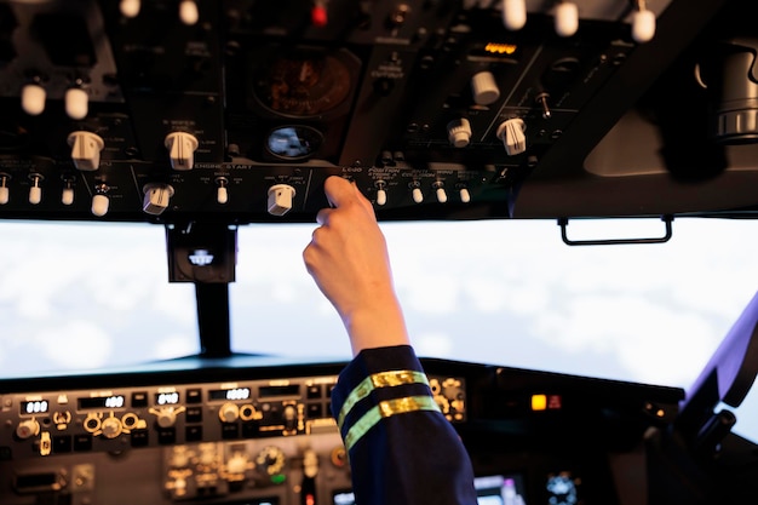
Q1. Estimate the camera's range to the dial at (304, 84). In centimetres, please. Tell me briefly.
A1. Approximately 98.9cm.

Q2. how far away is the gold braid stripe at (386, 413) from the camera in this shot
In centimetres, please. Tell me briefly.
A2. 89.1cm or so.

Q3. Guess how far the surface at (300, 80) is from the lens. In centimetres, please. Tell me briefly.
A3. Looks like 98.5cm.

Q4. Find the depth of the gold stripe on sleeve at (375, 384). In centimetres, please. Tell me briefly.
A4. The camera is 90.2cm from the gold stripe on sleeve at (375, 384).

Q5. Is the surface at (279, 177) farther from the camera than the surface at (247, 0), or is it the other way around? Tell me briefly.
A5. The surface at (279, 177), by depth.

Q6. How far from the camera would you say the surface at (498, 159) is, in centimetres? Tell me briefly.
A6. Its depth is about 119.3cm.

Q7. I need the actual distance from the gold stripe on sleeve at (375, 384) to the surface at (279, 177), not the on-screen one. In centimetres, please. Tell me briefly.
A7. Straight line: 34.6cm.

